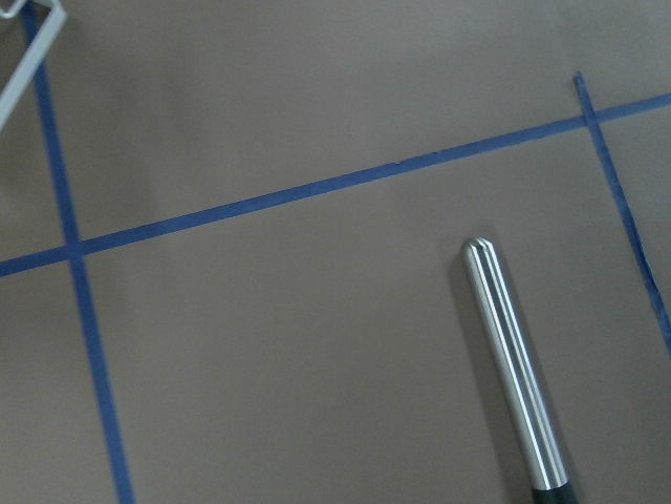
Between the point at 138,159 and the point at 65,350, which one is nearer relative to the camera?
the point at 65,350

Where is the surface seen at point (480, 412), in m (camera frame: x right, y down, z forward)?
(0.103, 0.112, 0.347)

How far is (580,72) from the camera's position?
1.308ft

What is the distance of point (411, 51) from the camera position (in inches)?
15.10

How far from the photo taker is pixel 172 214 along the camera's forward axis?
1.124ft

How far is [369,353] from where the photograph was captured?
344mm

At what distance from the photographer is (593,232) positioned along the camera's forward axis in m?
0.38

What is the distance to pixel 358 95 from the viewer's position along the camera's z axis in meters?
0.37

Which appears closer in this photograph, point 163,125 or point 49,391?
point 49,391

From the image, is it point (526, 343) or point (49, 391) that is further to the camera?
point (526, 343)

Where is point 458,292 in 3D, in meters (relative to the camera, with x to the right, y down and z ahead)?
(0.090, 0.028, 0.358)

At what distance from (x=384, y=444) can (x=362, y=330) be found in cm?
7.9

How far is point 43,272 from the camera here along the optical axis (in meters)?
0.33

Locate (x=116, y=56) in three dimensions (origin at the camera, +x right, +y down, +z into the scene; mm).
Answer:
(-160, -145, 355)

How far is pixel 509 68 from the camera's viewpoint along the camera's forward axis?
39.1 cm

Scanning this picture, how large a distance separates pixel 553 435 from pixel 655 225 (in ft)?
0.62

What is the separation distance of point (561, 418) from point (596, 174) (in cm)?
19.0

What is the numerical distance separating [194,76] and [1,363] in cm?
23.6

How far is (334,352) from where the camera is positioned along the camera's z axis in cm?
34.2

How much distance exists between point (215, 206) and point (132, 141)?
0.07 meters

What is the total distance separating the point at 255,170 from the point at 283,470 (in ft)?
0.69
